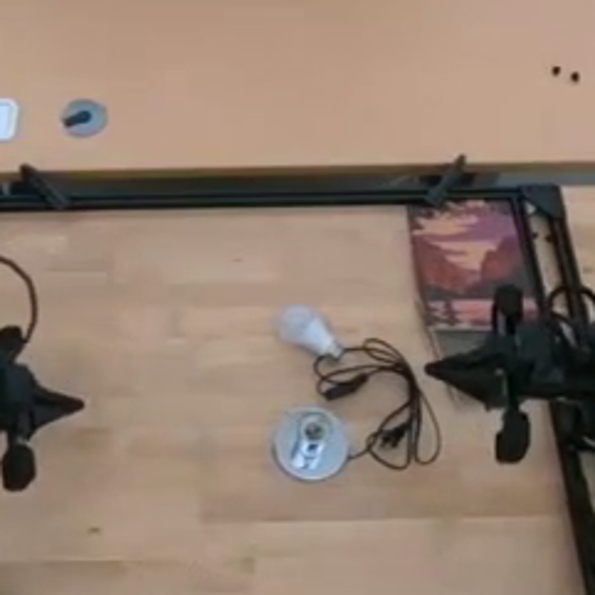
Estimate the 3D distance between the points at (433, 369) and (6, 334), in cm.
49.1
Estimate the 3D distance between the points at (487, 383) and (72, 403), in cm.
47.7
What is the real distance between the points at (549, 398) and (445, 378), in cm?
10.5
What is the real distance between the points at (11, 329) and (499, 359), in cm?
55.5
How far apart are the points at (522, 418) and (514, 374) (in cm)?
6.7
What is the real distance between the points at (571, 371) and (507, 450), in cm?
10.6
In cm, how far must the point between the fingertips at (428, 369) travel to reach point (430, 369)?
0.7
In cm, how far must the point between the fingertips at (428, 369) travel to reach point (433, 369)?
0.9
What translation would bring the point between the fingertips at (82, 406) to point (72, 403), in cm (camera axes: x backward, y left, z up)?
1.2, 1.0, 0.4
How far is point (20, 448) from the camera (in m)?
0.872
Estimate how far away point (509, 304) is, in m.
0.844
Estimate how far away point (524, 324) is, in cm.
78.0
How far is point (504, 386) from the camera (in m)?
0.821
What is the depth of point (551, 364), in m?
0.751
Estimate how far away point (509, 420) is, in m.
0.780
